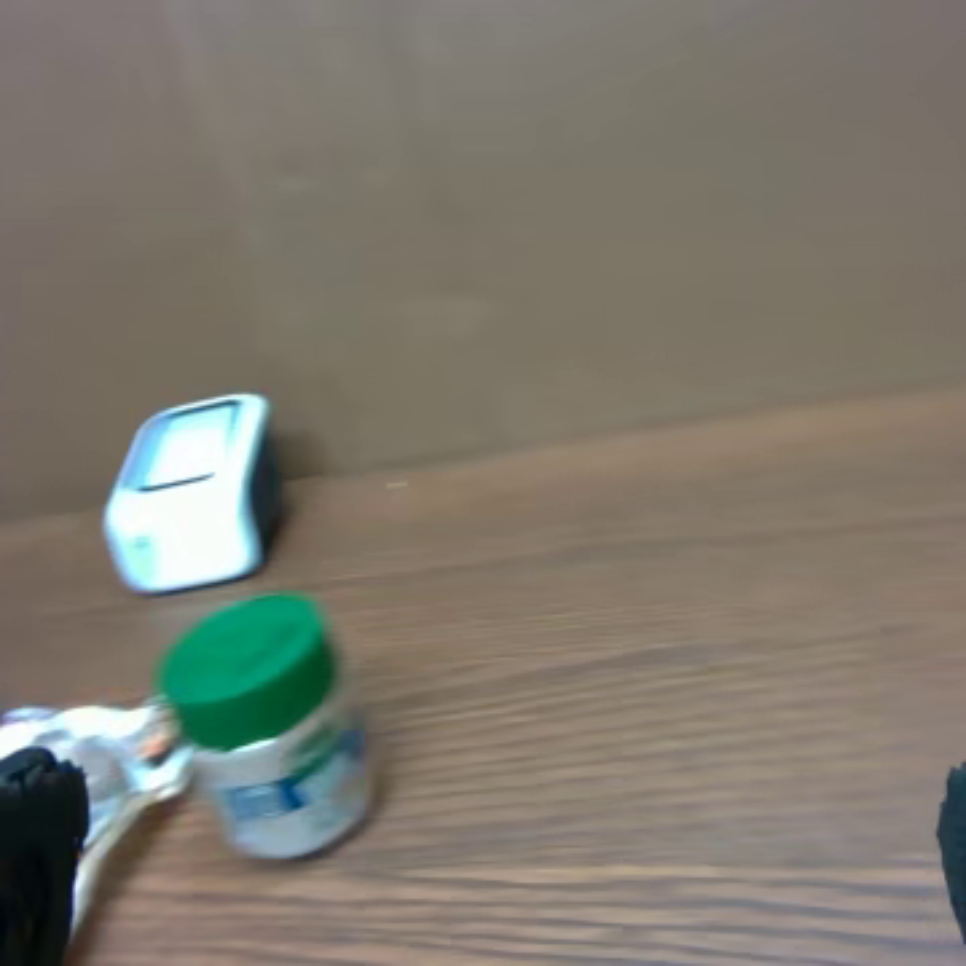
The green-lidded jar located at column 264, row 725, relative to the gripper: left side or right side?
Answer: left
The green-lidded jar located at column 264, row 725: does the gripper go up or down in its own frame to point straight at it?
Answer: down
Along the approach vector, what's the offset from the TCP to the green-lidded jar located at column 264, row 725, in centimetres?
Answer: 17 cm
